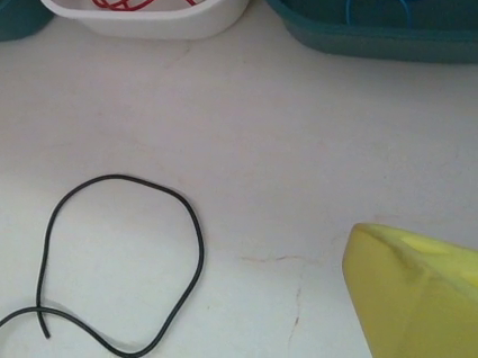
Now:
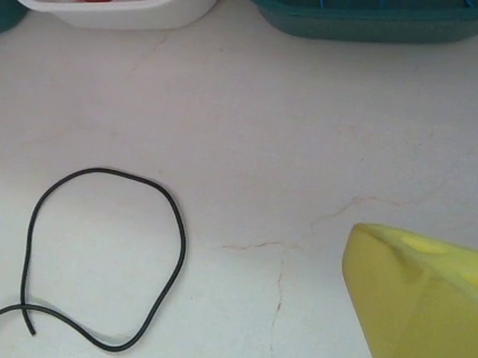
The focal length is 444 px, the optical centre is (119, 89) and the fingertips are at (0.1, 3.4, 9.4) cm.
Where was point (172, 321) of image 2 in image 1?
[188, 331]
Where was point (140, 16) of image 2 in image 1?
[165, 26]
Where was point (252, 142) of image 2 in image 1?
[274, 155]
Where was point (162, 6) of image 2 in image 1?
[188, 17]
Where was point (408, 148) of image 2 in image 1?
[433, 168]
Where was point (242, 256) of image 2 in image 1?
[260, 268]
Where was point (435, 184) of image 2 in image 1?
[460, 205]
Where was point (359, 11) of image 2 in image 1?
[388, 30]
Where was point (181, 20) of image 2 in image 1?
[206, 32]
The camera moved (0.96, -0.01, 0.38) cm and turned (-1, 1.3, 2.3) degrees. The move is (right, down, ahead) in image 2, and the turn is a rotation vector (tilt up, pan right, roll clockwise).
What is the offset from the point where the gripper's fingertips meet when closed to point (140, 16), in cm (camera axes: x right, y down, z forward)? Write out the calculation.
Match in image 1: (165, 26)
Lens distortion: small, but the point shifts too little to triangulate reliably
Depth ≈ 29.1 cm
Right of the camera = (x - centre x) × depth / focal length = (140 - 119) × 29.1 / 444 = 1.4 cm
Down from the camera = (y - centre y) × depth / focal length = (16 - 89) × 29.1 / 444 = -4.8 cm
From the fingertips = (right, down, depth) - fingertips = (1.4, -4.8, 29.1) - (0.1, 3.4, 9.4) = (1.3, -8.2, 19.7) cm
Between the fingers? no
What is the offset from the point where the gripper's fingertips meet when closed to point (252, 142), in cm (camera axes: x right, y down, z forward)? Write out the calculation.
Match in image 1: (274, 155)
Lens distortion: small
Corrected for the turn = (274, 155) rotated by (1, -1.3, -2.3) degrees = (265, 141)
Parallax in x = 265 - 252 = 13 px
Pixels from centre = 265 - 119 = 146 px
Depth = (focal length × move right - pixels from centre × move ahead) / parallax = (444 × 0.96 - 146 × 0.38) / 13 = (426.24 - 55.48) / 13 = 370.76 / 13 = 28.5 cm
Right of the camera = (x - centre x) × depth / focal length = (252 - 119) × 28.5 / 444 = 8.5 cm
Down from the camera = (y - centre y) × depth / focal length = (142 - 89) × 28.5 / 444 = 3.4 cm
From the fingertips = (right, down, depth) - fingertips = (8.5, 3.4, 28.5) - (0.1, 3.4, 9.4) = (8.4, 0.0, 19.1) cm
Between the fingers? no
